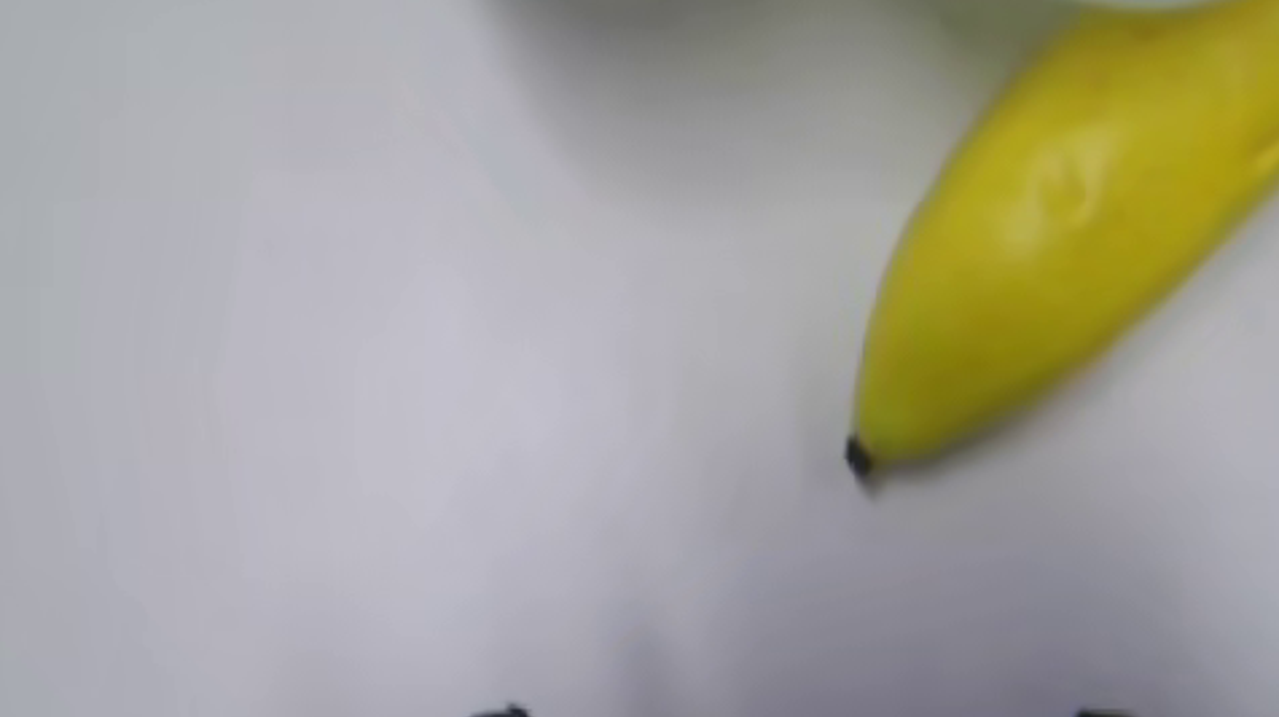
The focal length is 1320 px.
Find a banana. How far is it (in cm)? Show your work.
Location: (1148, 132)
Opposite edges: (1119, 14), (1265, 193)
Size in pixels = √((1265 - 1119)² + (193 - 14)²) = 231 px
True size ≈ 2.8 cm
Distance = focal length × true size / size in pixels = 1320 × 2.8 / 231 = 16.0 cm
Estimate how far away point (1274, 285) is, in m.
0.180
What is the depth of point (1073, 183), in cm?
15.5
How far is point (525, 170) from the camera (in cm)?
18.6
